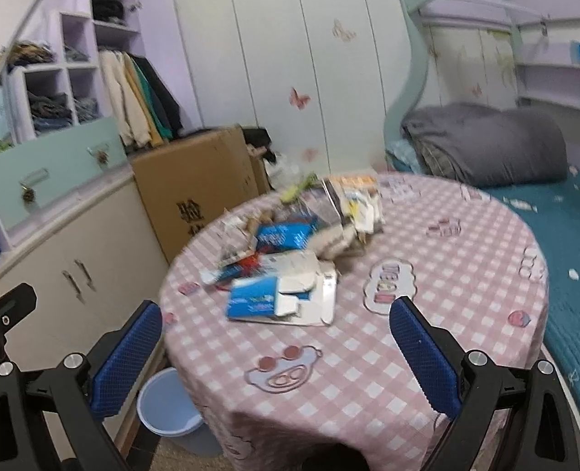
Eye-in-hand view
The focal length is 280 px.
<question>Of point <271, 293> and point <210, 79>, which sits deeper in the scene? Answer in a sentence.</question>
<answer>That's point <210, 79>.</answer>
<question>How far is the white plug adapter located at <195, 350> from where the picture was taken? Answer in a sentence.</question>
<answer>There isn't a white plug adapter in this view.</answer>
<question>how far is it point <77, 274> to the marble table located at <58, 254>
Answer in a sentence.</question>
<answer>I can't find the marble table in this picture.</answer>
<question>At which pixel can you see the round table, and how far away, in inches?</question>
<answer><359, 366>, 8 inches</answer>
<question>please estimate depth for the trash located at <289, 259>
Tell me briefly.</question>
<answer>Depth: 13 inches.</answer>
